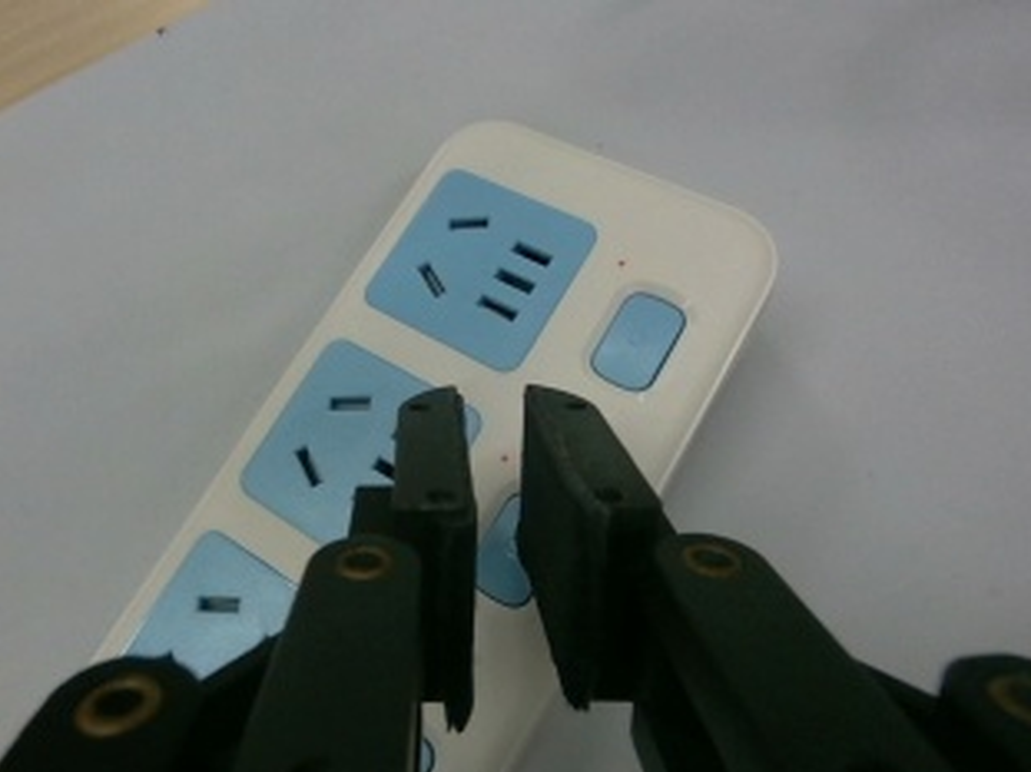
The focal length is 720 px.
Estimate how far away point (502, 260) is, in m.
0.14
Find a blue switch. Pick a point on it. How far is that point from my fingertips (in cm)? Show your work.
Where the fingertips would meet: at (499, 439), depth ≈ 11.2 cm
Blue switch: at (638, 342), depth ≈ 12.6 cm
Forward = object depth − fingertip depth = 12.6 − 11.2 = 1.4 cm
Right of the fingertips ≈ 2.6 cm
Down from the fingertips ≈ -1.6 cm
Distance = √(forward² + right² + down²) = √(1.4² + 2.6² + (-1.6)²) = 3.4 cm
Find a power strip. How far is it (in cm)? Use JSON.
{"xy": [558, 273], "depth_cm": 13.3}
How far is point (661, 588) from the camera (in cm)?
6.8
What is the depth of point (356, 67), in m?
0.20
